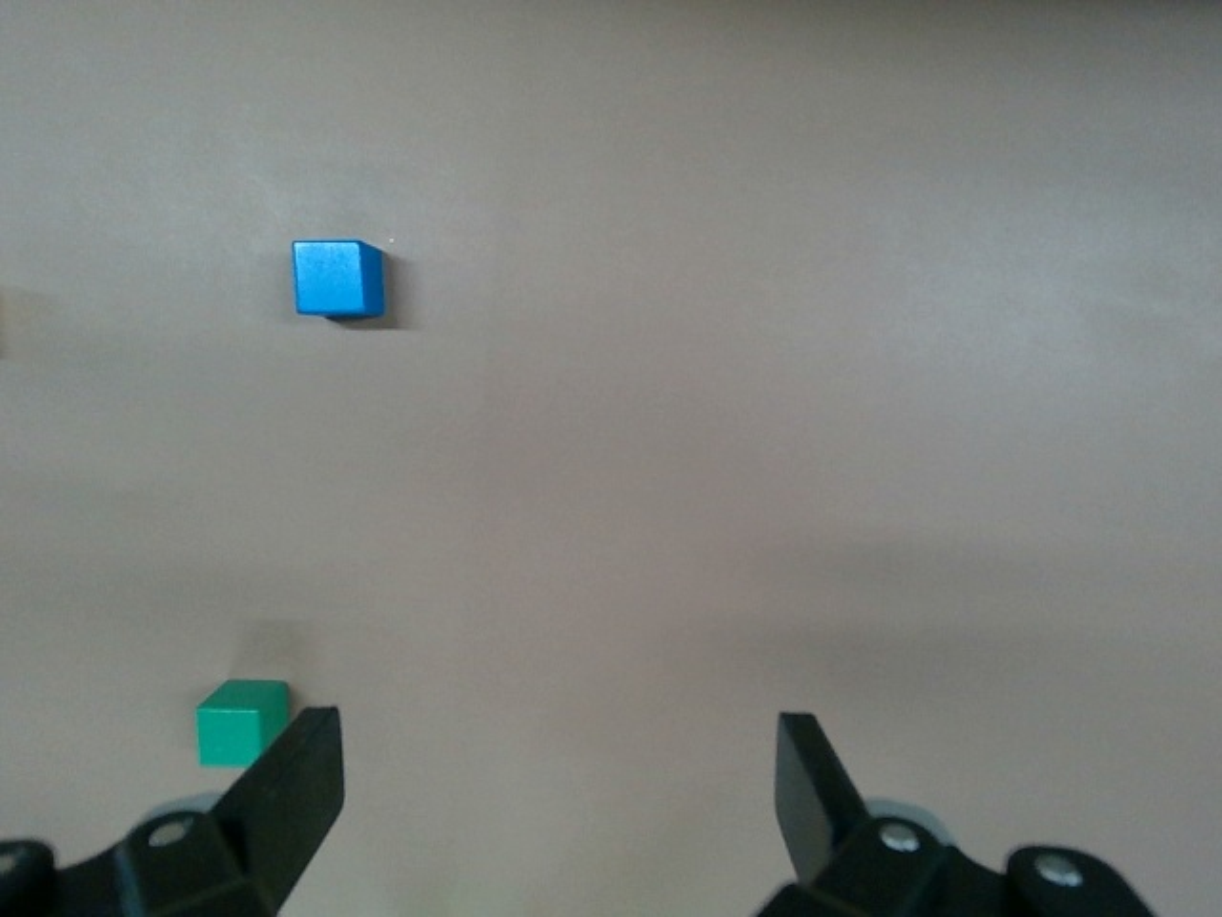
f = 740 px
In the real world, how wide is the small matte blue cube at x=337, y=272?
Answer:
59 millimeters.
